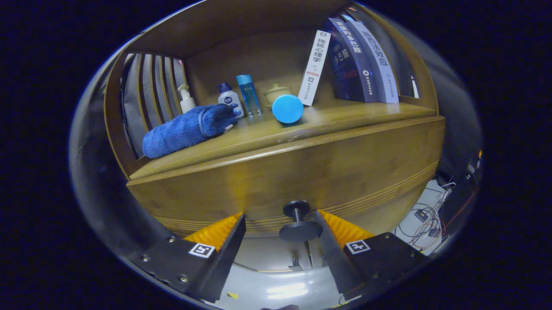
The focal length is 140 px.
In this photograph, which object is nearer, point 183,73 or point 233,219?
point 233,219

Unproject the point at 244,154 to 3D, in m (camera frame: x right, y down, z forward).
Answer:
(-0.027, -0.001, 0.119)

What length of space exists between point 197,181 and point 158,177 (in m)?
0.07

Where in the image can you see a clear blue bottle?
[249,95]

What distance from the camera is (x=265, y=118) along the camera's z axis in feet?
0.79

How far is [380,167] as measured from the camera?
117 mm

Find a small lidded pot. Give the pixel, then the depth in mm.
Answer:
[276,92], 311 mm

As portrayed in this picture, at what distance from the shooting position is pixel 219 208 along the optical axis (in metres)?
0.14

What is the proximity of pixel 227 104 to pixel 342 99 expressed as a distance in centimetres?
31.3

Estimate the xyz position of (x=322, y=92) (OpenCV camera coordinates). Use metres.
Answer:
(0.149, -0.233, 0.398)

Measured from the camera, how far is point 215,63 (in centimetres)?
34.9

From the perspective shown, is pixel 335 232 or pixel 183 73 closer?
pixel 335 232

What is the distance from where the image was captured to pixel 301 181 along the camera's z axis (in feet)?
0.40

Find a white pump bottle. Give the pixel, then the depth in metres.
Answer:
[186,100], 0.316 metres

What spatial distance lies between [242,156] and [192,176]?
57 millimetres

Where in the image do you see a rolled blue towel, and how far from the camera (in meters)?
(185,129), 0.173 meters

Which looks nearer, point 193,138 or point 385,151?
point 385,151

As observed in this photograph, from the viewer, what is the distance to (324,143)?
10.5cm

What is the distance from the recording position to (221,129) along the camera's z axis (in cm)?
20.7

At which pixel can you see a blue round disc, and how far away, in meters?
(288, 109), 0.135 meters

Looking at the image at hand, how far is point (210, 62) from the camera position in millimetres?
345

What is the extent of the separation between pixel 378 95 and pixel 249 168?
275 millimetres

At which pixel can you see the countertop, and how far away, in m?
(276, 138), 0.118 m
